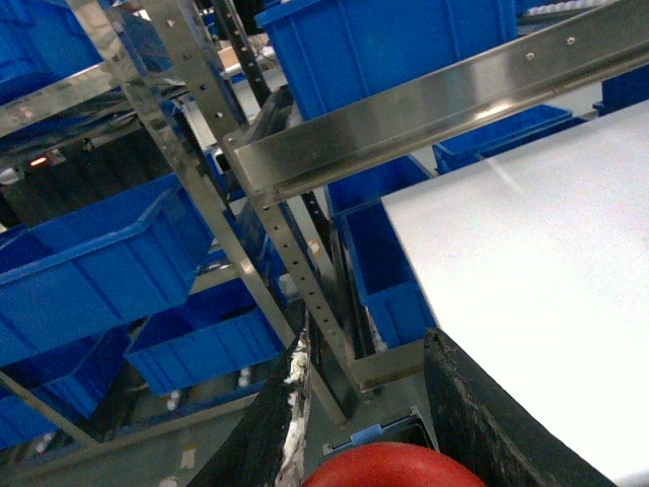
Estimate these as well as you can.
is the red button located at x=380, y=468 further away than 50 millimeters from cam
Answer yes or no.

yes

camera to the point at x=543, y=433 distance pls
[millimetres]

66 millimeters

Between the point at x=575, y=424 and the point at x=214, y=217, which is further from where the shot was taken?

the point at x=214, y=217

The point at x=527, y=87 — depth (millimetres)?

583 millimeters

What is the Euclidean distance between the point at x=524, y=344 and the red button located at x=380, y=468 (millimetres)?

375 millimeters

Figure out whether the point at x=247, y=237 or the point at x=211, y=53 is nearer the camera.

the point at x=211, y=53

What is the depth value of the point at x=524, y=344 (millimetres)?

394 millimeters

